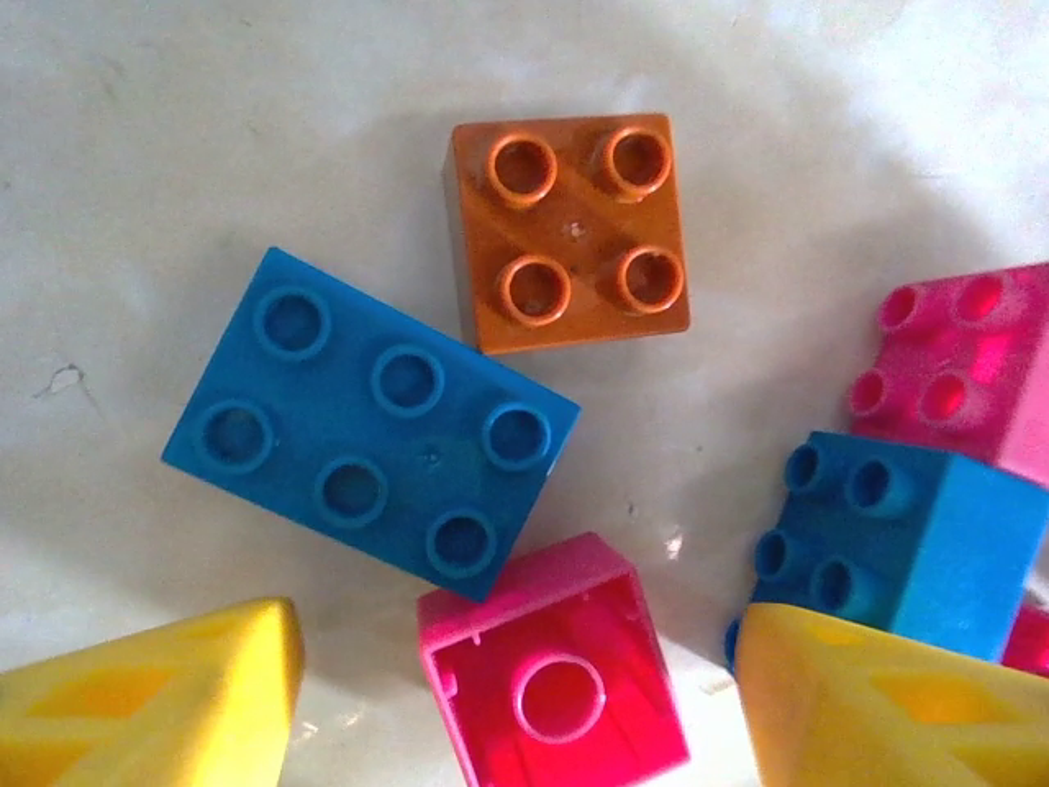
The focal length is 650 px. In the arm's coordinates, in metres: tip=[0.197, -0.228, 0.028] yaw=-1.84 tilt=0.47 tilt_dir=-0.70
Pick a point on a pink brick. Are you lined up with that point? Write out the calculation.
Pink brick: pixel (548, 673)
Where the gripper would land: (519, 634)
Error right in the image: about 0.003 m
Error up in the image: about -0.003 m
Image right, in the arm's axes = (cos(yaw), sin(yaw)) = (cos(-1.84), sin(-1.84)) = (-0.266, -0.964)
Image up, in the arm's axes = (-sin(yaw), cos(yaw)) = (0.964, -0.266)
Move = error right * image right + error up * image up = 0.003 * (-0.266, -0.964) + (-0.003) * (0.964, -0.266) = (-0.004, -0.002) m
New position = tip + move = (0.197, -0.228) + (-0.004, -0.002) = (0.193, -0.230) m
Distance to move = sqrt((-0.004)^2 + (-0.002)^2) = 0.004 m
Lined up (within 0.02 m)? 0.004 < 0.02, so yes
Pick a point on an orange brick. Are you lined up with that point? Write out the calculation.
Orange brick: pixel (563, 205)
Where the gripper would land: (519, 634)
Error right in the image: about 0.005 m
Error up in the image: about 0.061 m
Image right, in the arm's axes = (cos(yaw), sin(yaw)) = (cos(-1.84), sin(-1.84)) = (-0.266, -0.964)
Image up, in the arm's axes = (-sin(yaw), cos(yaw)) = (0.964, -0.266)
Move = error right * image right + error up * image up = 0.005 * (-0.266, -0.964) + 0.061 * (0.964, -0.266) = (0.057, -0.021) m
New position = tip + move = (0.197, -0.228) + (0.057, -0.021) = (0.254, -0.249) m
Distance to move = sqrt(0.057^2 + (-0.021)^2) = 0.061 m
Lined up (within 0.02 m)? 0.061 >= 0.02, so no
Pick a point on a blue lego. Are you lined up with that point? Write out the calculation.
Blue lego: pixel (336, 413)
Where the gripper would land: (519, 634)
Error right in the image: about -0.026 m
Error up in the image: about 0.032 m
Image right, in the arm's axes = (cos(yaw), sin(yaw)) = (cos(-1.84), sin(-1.84)) = (-0.266, -0.964)
Image up, in the arm's axes = (-sin(yaw), cos(yaw)) = (0.964, -0.266)
Move = error right * image right + error up * image up = -0.026 * (-0.266, -0.964) + 0.032 * (0.964, -0.266) = (0.038, 0.017) m
New position = tip + move = (0.197, -0.228) + (0.038, 0.017) = (0.235, -0.211) m
Distance to move = sqrt(0.038^2 + 0.017^2) = 0.042 m
Lined up (within 0.02 m)? 0.042 >= 0.02, so no
